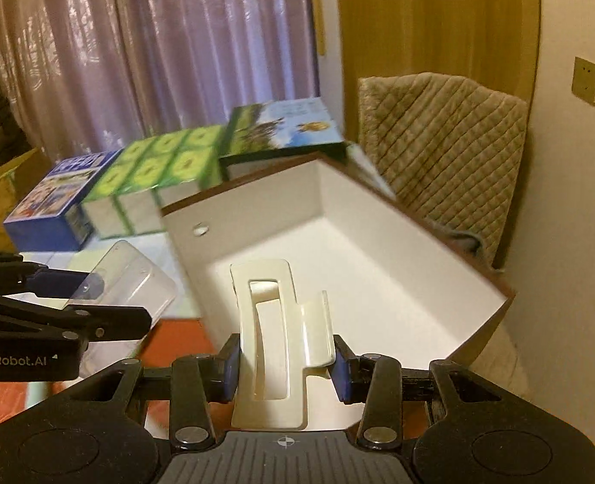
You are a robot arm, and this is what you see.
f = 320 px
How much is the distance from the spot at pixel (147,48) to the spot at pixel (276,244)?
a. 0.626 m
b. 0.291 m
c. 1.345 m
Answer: c
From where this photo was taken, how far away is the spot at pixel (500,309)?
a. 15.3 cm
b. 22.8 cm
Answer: b
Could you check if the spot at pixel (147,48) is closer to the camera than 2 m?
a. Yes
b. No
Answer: a
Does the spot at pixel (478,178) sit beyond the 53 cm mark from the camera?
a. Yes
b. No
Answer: a
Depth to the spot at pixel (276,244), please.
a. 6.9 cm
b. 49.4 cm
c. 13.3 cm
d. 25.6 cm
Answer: b
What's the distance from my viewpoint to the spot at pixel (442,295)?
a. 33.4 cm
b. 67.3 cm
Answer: a
